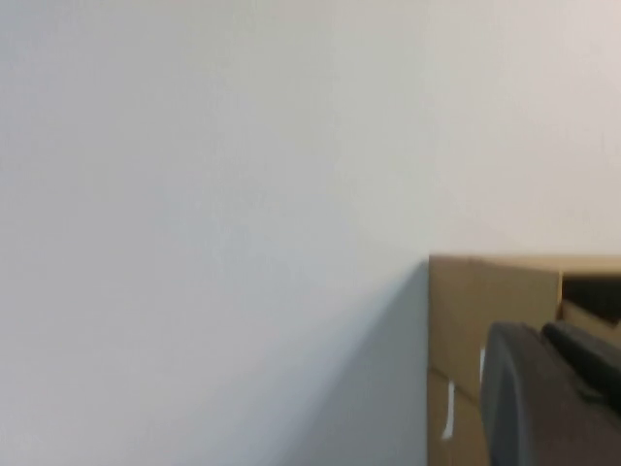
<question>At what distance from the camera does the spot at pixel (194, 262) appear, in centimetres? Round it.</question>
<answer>76cm</answer>
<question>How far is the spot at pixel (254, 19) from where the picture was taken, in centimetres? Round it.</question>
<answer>76cm</answer>
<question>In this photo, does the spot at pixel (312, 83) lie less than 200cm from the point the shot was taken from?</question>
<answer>Yep</answer>
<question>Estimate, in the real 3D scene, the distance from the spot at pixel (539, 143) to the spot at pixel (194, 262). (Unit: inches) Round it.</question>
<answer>19in</answer>
